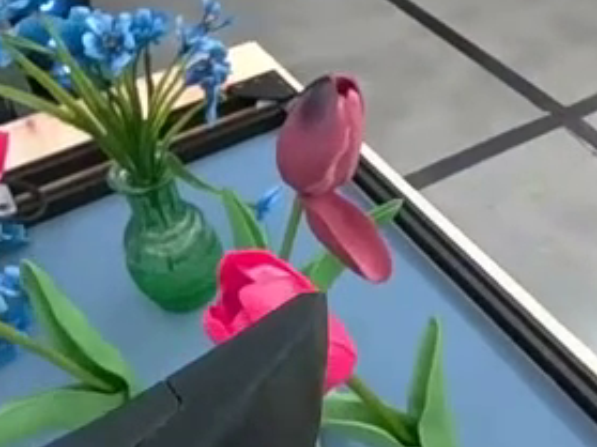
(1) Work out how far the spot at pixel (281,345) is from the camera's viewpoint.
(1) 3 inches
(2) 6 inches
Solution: (1)
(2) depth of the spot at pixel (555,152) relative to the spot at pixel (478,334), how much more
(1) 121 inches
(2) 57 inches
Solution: (2)
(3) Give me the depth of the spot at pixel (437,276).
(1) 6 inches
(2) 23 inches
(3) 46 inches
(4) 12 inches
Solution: (2)
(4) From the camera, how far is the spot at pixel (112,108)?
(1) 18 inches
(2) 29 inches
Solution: (1)
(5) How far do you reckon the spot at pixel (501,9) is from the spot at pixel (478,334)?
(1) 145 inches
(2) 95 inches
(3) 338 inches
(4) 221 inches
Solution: (2)
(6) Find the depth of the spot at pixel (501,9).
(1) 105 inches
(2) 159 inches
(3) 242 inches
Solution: (1)
